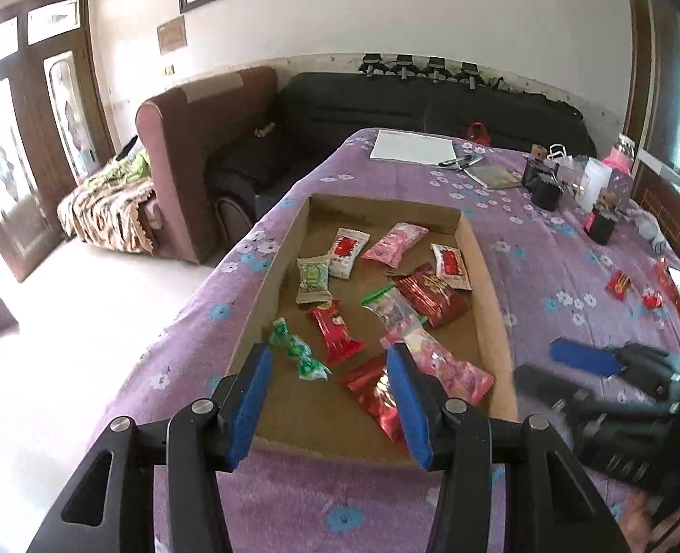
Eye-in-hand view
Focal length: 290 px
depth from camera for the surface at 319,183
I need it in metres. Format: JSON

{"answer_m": 0.452}

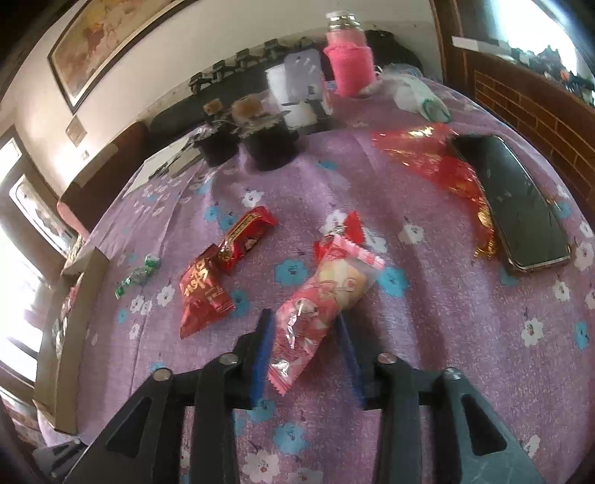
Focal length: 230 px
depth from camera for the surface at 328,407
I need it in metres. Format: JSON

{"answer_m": 0.102}

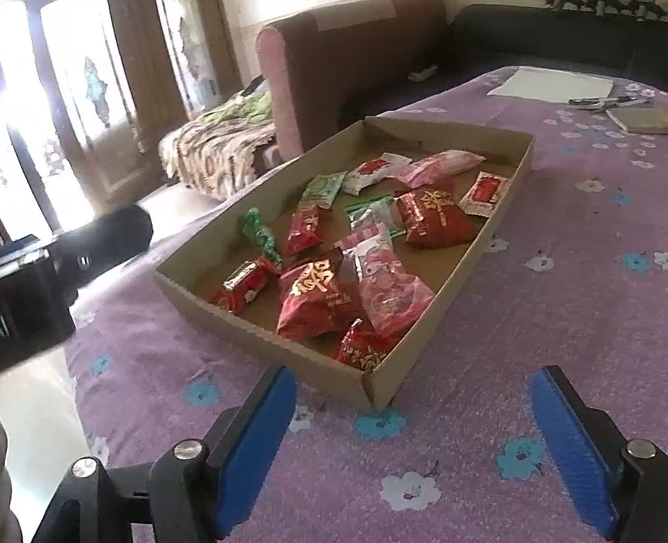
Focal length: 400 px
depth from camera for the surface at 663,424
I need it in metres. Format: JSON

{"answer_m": 0.132}

